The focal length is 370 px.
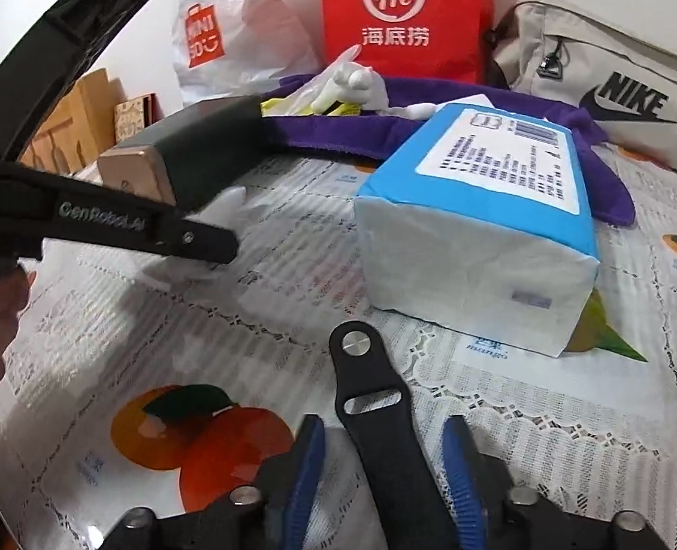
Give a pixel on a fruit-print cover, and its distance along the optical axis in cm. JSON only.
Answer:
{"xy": [676, 404], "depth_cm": 10.2}

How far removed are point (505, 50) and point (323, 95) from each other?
0.957 ft

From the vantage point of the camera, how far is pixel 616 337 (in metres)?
0.136

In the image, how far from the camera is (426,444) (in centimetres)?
11.2

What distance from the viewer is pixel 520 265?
0.113 metres

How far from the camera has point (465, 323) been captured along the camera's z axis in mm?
142

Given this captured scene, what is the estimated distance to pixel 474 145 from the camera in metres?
0.157

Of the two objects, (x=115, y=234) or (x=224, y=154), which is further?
(x=224, y=154)

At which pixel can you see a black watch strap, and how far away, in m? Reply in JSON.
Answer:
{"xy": [389, 452], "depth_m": 0.111}

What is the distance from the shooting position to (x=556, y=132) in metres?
0.183

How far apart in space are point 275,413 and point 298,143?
23.1 cm

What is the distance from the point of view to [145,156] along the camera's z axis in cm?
20.8

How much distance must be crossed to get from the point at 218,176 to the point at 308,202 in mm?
81

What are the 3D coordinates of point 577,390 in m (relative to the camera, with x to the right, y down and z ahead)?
(0.094, 0.043, 0.118)

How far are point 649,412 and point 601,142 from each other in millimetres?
369

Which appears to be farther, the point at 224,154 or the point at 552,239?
the point at 224,154

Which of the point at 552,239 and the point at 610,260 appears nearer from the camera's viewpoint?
the point at 552,239

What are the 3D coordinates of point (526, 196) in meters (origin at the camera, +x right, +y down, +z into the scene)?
(0.066, -0.031, 0.119)

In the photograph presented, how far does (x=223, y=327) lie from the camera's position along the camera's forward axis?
16.5 cm
